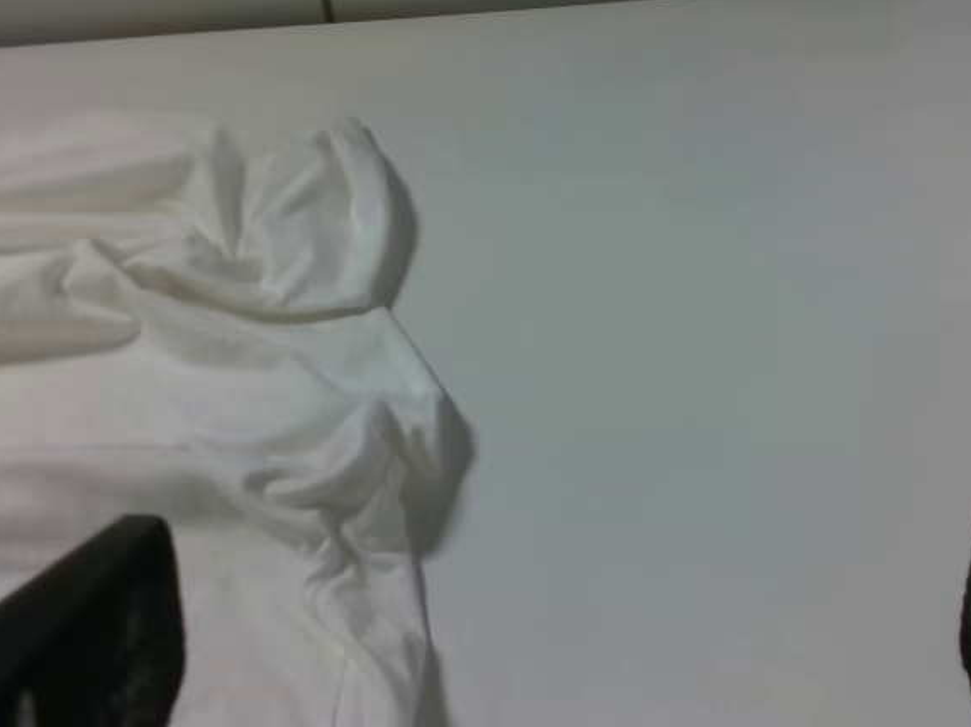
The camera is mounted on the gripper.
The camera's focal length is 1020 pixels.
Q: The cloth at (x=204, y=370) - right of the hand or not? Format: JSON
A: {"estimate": false}
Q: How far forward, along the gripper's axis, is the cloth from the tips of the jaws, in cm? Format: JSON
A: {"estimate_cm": 32.2}
